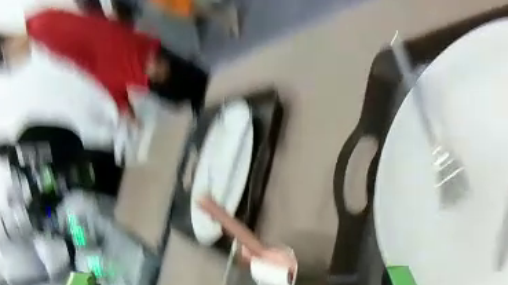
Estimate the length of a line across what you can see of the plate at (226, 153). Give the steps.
Real size ≈ 27.6 cm
Opposite edges: (203, 244), (240, 100)
Apparent size = √((240 - 203)² + (244 - 100)²) = 149 px
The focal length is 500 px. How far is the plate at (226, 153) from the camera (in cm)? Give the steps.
Distance = focal length · real size / apparent size = 500 · 27.6 / 149 = 92.6 cm
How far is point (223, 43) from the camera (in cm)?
391.7
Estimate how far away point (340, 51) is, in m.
0.690
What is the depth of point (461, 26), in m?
0.470
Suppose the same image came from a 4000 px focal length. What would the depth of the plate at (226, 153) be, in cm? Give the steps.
Distance = focal length · real size / apparent size = 4000 · 27.6 / 149 = 740.9 cm
